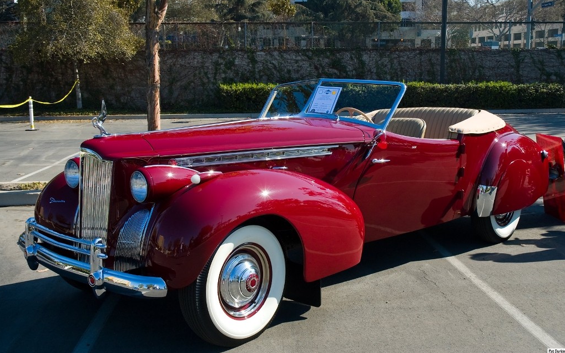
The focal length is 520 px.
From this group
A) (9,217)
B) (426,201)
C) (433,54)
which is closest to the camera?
(426,201)

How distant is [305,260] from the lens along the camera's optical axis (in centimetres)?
331

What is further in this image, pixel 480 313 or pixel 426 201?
pixel 426 201

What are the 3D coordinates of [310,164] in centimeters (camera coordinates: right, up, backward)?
(20, 9, -372)

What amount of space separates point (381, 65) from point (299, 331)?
71.1ft

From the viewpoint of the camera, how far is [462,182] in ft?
15.1

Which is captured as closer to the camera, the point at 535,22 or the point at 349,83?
the point at 349,83

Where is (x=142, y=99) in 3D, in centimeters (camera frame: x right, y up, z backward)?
(-588, 326, -2176)

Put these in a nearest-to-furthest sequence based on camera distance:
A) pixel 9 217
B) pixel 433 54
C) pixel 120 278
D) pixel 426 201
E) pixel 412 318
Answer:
pixel 120 278
pixel 412 318
pixel 426 201
pixel 9 217
pixel 433 54

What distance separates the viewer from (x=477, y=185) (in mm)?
4713

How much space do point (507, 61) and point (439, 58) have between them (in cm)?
327

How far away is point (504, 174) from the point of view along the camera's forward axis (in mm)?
4780

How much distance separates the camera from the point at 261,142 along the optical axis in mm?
3527

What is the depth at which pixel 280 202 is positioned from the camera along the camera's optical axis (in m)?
3.15

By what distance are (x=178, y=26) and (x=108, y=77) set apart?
372 centimetres

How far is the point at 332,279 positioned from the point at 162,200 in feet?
5.85

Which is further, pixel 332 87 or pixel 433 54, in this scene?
pixel 433 54

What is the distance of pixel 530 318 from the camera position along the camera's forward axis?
3500 mm

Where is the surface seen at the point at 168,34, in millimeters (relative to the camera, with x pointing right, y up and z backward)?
(-4953, 6181, -22432)

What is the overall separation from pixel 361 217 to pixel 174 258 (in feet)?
4.62

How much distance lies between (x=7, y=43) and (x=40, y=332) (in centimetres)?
2132

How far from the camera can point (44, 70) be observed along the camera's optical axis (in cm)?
2141

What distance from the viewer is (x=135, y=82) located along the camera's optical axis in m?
21.8
